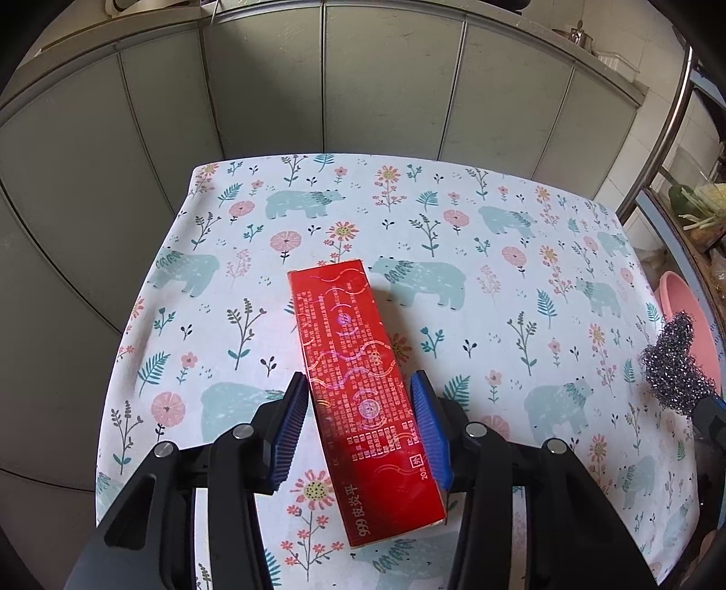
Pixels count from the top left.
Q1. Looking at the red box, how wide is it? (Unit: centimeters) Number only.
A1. 3.8

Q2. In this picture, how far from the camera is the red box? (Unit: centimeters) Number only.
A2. 8.9

